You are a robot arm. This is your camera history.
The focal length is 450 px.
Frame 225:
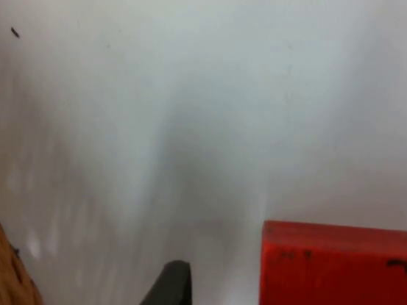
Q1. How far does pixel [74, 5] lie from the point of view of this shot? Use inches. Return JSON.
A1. {"estimate_in": 6.3}

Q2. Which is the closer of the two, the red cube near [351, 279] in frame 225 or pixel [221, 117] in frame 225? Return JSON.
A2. {"estimate": "red cube near [351, 279] in frame 225"}

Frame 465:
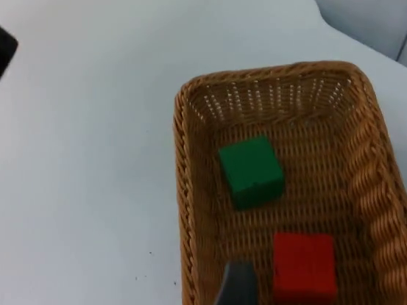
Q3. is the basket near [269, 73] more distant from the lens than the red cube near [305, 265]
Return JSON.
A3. {"estimate": true}

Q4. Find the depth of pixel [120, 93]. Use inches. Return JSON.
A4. {"estimate_in": 21.5}

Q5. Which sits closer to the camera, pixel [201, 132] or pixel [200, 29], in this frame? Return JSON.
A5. {"estimate": "pixel [201, 132]"}

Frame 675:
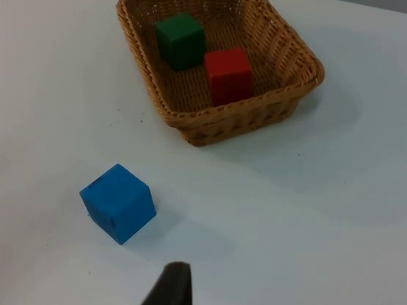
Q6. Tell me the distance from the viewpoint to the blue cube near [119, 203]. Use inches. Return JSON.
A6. {"estimate_in": 16.6}

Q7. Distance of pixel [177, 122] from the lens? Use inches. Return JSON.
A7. {"estimate_in": 18.6}

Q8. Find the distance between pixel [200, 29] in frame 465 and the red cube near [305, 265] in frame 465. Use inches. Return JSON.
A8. {"estimate_in": 13.7}

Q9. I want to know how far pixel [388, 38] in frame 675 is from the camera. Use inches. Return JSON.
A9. {"estimate_in": 25.3}

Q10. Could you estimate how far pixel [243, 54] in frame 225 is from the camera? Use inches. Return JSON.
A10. {"estimate_in": 5.9}

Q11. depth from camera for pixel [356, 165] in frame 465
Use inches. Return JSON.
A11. {"estimate_in": 17.1}

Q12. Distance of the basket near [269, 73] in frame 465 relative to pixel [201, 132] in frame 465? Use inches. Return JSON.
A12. {"estimate_in": 3.6}

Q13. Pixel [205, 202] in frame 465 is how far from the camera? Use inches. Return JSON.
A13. {"estimate_in": 16.9}

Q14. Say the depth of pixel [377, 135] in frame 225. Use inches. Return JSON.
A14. {"estimate_in": 5.6}

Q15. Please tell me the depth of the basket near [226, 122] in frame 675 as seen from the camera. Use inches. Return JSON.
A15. {"estimate_in": 19.6}

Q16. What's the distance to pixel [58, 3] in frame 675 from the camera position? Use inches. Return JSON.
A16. {"estimate_in": 30.7}

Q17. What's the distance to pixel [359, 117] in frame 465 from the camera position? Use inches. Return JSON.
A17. {"estimate_in": 17.3}

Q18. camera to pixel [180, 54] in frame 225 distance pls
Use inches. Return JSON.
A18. {"estimate_in": 6.0}

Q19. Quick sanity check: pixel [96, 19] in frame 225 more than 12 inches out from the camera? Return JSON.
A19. {"estimate": false}

